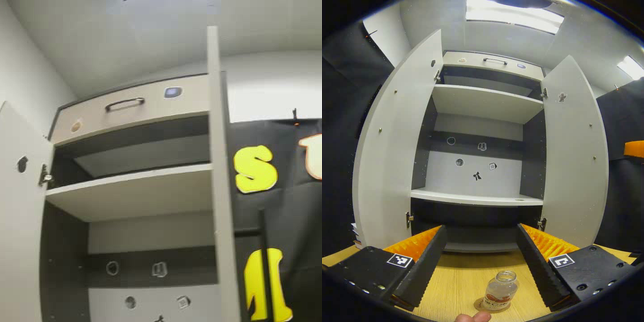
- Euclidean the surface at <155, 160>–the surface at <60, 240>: 0.415m
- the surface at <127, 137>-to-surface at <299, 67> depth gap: 0.771m
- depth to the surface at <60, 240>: 0.770m
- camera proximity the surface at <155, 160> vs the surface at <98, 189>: the surface at <98, 189>
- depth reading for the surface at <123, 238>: 0.844m
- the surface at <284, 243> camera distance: 0.863m
